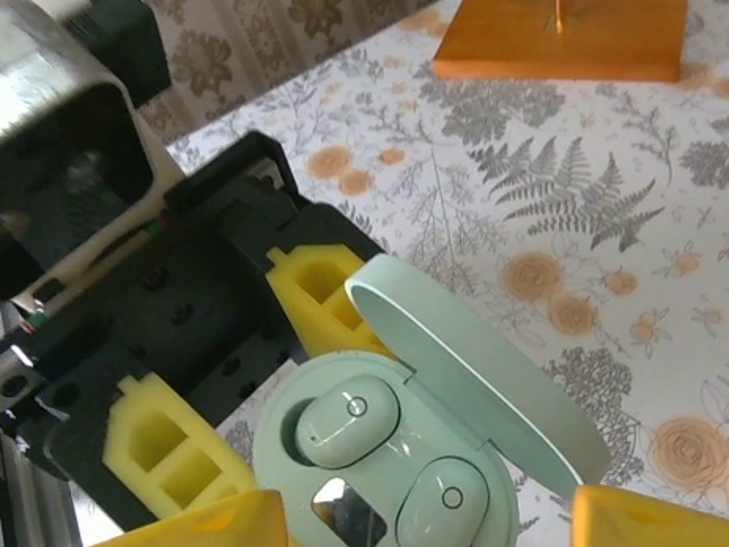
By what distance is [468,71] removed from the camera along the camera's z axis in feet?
1.81

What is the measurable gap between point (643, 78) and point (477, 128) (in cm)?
14.3

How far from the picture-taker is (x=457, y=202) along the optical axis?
18.31 inches

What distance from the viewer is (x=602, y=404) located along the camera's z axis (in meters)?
0.34

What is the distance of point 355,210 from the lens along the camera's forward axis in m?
0.49

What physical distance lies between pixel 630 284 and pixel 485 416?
11.61 inches

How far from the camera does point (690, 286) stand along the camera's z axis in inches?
14.41

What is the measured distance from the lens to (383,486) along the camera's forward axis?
121 mm

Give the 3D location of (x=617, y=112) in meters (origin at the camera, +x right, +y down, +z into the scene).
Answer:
(0.204, -0.130, 0.480)

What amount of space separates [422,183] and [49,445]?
39.0 centimetres

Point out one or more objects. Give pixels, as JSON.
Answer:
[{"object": "open charging case", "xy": [484, 379]}]

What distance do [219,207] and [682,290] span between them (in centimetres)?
31.1

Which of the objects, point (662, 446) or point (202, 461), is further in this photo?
point (662, 446)

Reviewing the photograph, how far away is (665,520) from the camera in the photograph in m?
0.07

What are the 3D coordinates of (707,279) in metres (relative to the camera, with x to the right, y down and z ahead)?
(0.214, 0.004, 0.365)

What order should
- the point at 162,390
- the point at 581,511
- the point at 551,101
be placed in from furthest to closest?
the point at 551,101 → the point at 162,390 → the point at 581,511

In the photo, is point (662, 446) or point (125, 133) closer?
point (125, 133)

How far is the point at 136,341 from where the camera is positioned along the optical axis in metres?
0.16
